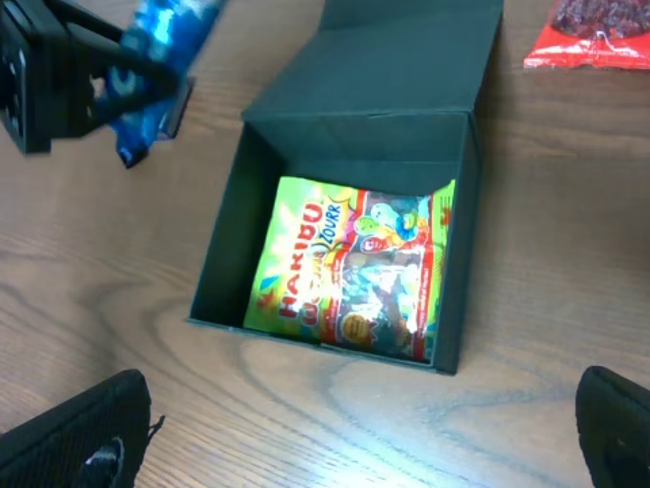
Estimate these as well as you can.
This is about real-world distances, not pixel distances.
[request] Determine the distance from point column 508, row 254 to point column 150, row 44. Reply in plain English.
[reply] That's roughly 29.9 centimeters.
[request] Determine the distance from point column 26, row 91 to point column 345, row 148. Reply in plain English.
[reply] That's roughly 23.0 centimeters.
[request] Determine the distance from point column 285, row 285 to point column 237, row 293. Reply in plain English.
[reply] That's roughly 4.3 centimeters.
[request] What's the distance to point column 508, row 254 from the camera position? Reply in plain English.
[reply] Close to 33.9 centimeters.
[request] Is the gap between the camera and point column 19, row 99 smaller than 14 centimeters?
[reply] no
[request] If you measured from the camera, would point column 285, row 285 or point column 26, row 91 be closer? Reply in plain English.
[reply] The nearer one is point column 26, row 91.
